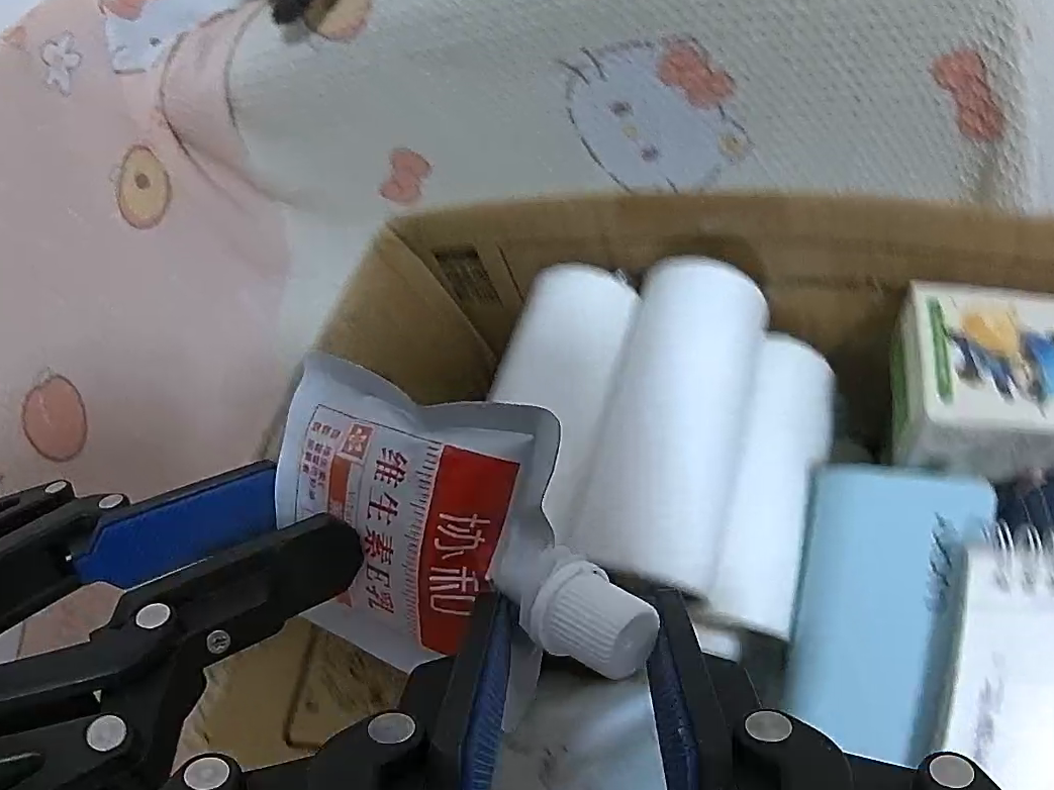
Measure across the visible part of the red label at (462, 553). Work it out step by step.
Actual size ≈ 1.4 cm
Edges: (422, 542), (490, 561)
Apparent size = √((490 − 422)² + (561 − 542)²) = 71 px
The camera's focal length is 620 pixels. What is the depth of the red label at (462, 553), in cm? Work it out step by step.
Depth = focal length × actual size / apparent size = 620 × 1.4 / 71 = 12.2 cm
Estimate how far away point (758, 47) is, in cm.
27.0
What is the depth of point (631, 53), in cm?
29.2
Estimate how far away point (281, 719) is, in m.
0.171
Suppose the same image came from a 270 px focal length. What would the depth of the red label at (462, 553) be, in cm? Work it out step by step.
Depth = focal length × actual size / apparent size = 270 × 1.4 / 71 = 5.3 cm
